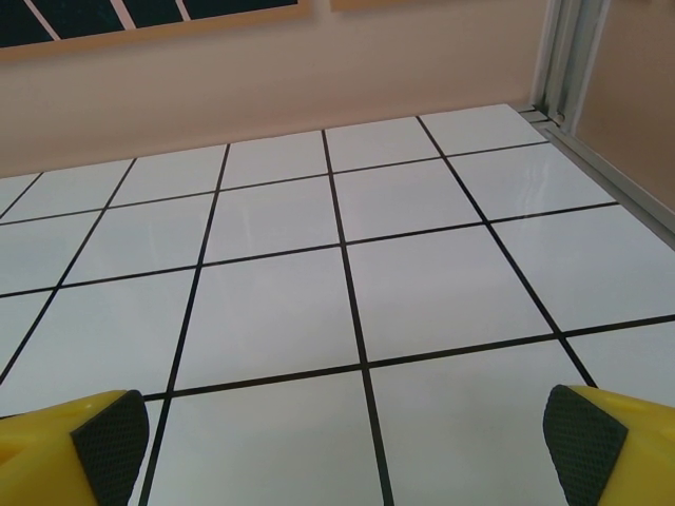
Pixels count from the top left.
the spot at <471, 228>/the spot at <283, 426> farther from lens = spot at <471, 228>
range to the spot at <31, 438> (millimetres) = 70
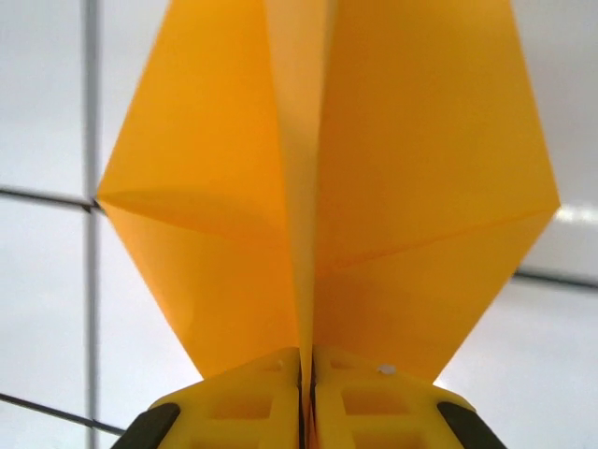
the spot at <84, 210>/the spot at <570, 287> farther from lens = spot at <84, 210>
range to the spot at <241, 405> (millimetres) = 70
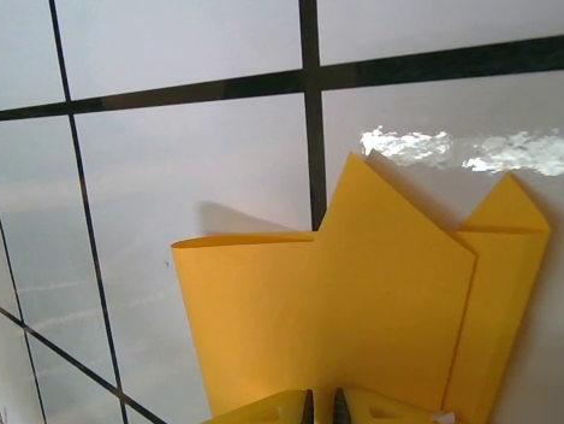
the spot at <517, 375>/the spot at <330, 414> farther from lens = spot at <330, 414>
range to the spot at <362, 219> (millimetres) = 78
